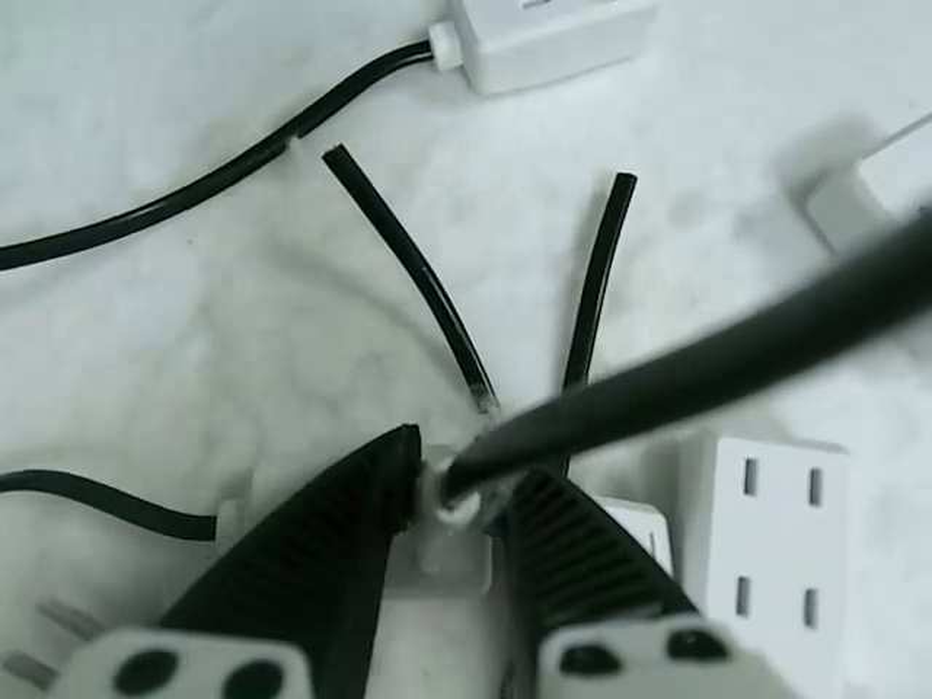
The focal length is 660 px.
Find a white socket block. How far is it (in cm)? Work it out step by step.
Location: (760, 559)
Edge pixels: (676, 564), (845, 569)
Size in the image = sqrt((845 - 676)^2 + (569 - 564)^2) = 169 px
True size: about 3.1 cm
Distance = focal length * true size / size in the image = 660 * 3.1 / 169 = 12.1 cm
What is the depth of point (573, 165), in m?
0.166
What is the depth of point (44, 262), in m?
0.170
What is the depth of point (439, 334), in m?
0.159
